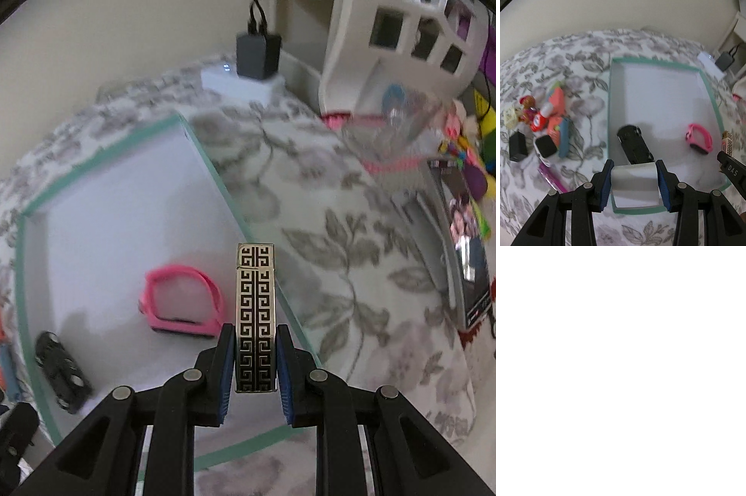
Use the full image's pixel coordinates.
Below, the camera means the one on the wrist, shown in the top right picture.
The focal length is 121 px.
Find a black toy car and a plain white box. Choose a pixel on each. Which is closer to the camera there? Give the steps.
Black toy car: at (634, 144), depth: about 17.6 cm
Plain white box: at (634, 185), depth: about 10.0 cm
Depths: 10.0 < 17.6
Answer: plain white box
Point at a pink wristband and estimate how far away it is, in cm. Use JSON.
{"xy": [701, 139], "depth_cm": 21.7}
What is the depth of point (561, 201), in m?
0.063
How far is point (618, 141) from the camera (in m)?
0.200
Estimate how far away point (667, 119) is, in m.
0.223
